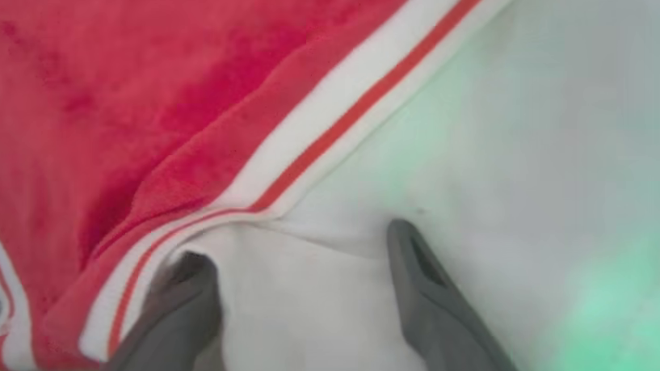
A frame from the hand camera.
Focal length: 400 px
Input: If you measured straight from the point at column 50, row 1 to the point at column 129, row 65 with a ruler, what would you get (millimeters)? No need to be exact.
Output: 39 mm
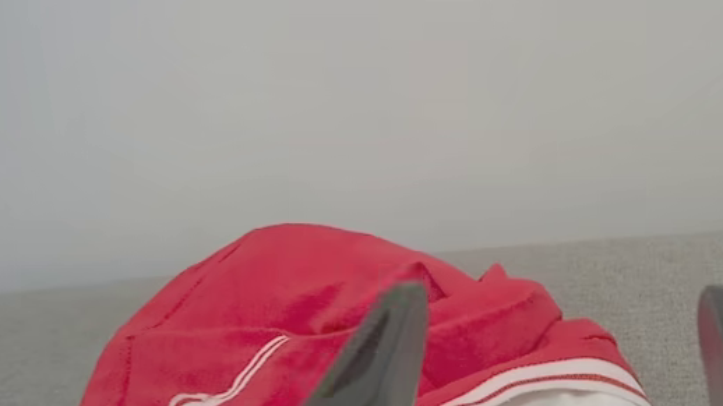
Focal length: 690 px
Input: If you measured straight from the point at column 2, row 183 to the point at column 631, row 311 with a ruler, what would you get (millimeters)? No need to be exact.
Output: 627 mm
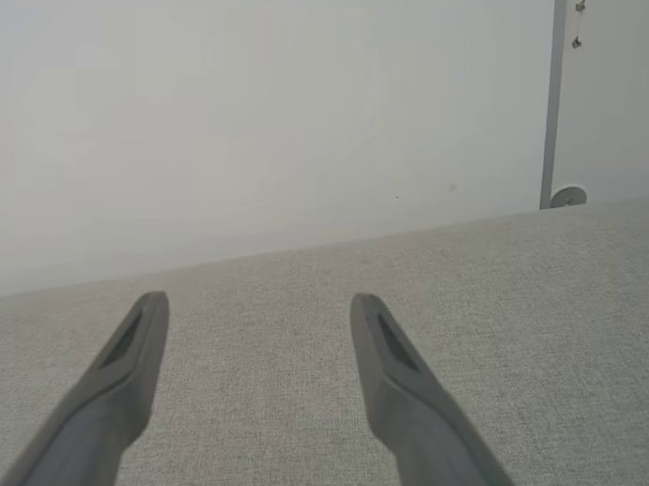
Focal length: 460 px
Input: If you measured straight from the point at column 35, row 210 to the point at column 297, row 183 with a ruler, what would you get (millimeters)? No need to be exact.
Output: 340 mm
